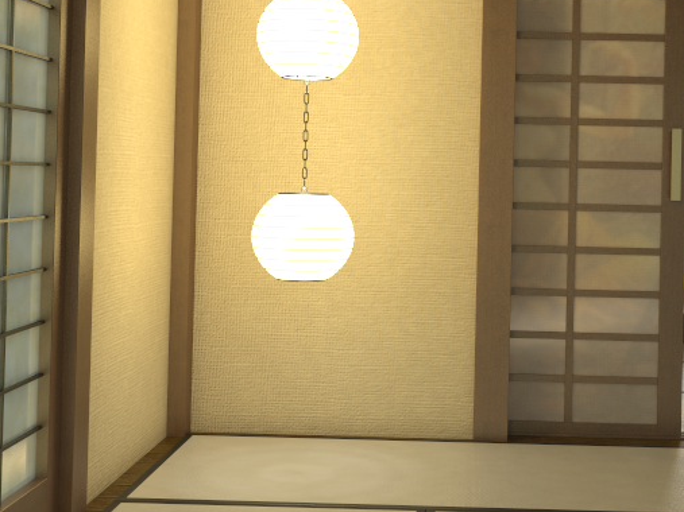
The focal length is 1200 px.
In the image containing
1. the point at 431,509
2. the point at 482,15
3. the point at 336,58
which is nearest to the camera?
the point at 431,509

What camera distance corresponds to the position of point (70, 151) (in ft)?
11.8

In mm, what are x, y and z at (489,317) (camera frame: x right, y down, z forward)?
(597, 249, 4855)

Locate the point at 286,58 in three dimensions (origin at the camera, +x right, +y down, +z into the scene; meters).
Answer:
(-0.19, -0.68, 4.12)

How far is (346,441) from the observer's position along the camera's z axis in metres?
4.85

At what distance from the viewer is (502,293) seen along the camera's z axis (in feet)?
15.9

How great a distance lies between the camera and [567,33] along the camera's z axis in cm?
492

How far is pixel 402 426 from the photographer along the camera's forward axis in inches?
196

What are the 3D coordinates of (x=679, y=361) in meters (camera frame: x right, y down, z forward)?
(1.41, 0.45, 4.96)

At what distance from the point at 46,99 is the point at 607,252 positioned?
2.49m

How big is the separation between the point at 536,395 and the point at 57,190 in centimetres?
236

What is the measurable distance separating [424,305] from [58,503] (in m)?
1.79

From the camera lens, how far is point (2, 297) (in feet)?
10.6

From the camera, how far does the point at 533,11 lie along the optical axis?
4935 mm

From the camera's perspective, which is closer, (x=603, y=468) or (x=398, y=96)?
(x=603, y=468)

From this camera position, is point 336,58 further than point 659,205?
No

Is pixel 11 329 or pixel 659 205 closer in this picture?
pixel 11 329

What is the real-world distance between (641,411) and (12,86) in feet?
9.79

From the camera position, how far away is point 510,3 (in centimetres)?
477

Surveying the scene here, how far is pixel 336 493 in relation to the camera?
4066mm

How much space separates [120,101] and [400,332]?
5.04 feet

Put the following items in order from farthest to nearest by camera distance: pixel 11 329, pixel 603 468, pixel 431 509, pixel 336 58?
1. pixel 603 468
2. pixel 336 58
3. pixel 431 509
4. pixel 11 329

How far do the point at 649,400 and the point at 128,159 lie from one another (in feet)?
7.74
